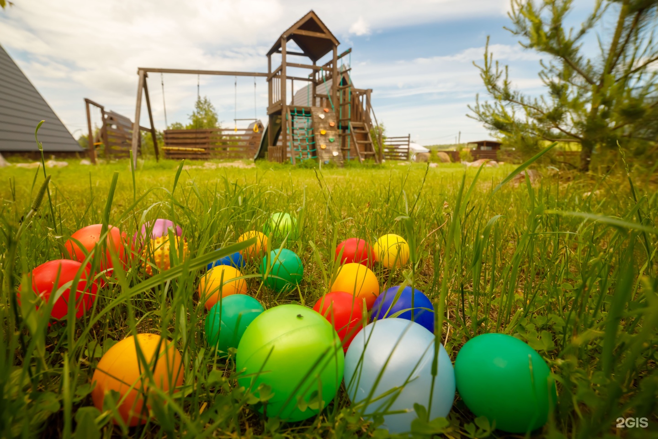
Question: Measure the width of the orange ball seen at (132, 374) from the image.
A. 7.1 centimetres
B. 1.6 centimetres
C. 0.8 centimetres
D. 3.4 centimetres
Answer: A.

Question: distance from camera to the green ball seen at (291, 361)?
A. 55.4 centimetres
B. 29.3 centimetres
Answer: B.

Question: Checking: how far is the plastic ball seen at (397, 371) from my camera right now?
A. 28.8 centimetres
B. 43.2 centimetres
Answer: A.

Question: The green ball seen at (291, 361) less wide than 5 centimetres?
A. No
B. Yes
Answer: A.

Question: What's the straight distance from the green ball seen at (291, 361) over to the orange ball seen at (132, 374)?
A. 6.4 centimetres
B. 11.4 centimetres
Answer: B.

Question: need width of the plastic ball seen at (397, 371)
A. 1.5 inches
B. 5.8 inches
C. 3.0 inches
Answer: C.

